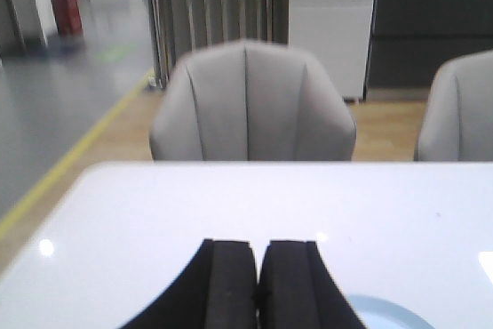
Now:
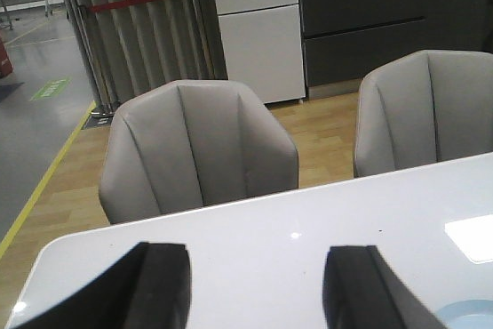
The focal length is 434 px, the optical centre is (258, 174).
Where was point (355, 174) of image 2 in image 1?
[415, 162]
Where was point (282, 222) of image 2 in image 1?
[333, 190]
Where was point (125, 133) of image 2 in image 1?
[185, 82]
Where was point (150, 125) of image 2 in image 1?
[211, 78]
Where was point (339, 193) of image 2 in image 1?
[397, 173]
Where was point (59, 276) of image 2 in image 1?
[101, 198]
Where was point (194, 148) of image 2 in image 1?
[249, 110]
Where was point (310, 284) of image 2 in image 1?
[355, 251]
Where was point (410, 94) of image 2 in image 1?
[490, 89]
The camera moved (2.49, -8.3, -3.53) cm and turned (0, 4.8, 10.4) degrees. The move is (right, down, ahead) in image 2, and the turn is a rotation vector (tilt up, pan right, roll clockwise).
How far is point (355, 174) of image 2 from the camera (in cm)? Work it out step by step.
Same point in image 1: (415, 162)
Lens distortion: small
Without the rotation = (415, 162) rotated by (0, -4.8, -10.4) degrees = (371, 138)
Shift in y = 138 - 174 = -36 px
Pixels from centre = 138 - 174 = -36 px
Depth = (focal length × move down - pixels from centre × move ahead) / shift = (434 × (-8.3) - (-36) × (-3.53)) / (-36) = (-3602.2 - 127.08) / (-36) = -3729.28 / (-36) = 103.6 cm
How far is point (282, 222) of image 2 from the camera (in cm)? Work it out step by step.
Same point in image 1: (333, 190)
Lens distortion: small
Without the rotation = (333, 190) rotated by (0, -4.8, -10.4) degrees = (298, 179)
Shift in y = 179 - 222 = -43 px
Pixels from centre = 179 - 174 = 5 px
Depth = (focal length × move down - pixels from centre × move ahead) / shift = (434 × (-8.3) - 5 × (-3.53)) / (-43) = (-3602.2 - (-17.65)) / (-43) = -3584.55 / (-43) = 83.4 cm
